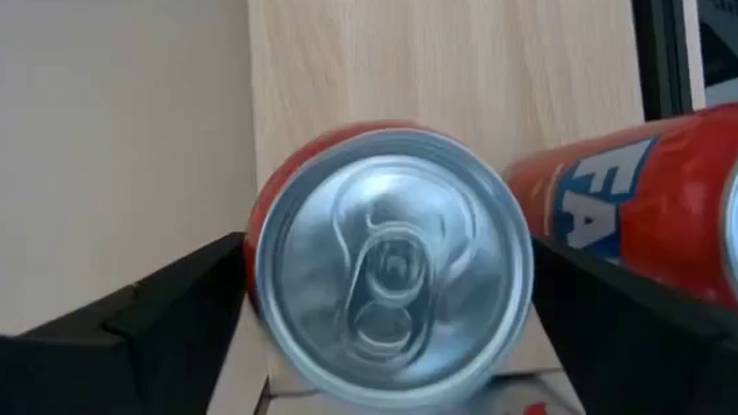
Check the distance from my fingertips to the upright can at (386, 263). Answer in a sentence.

The Euclidean distance from the gripper fingertips to the upright can at (386, 263) is 2.1 centimetres.

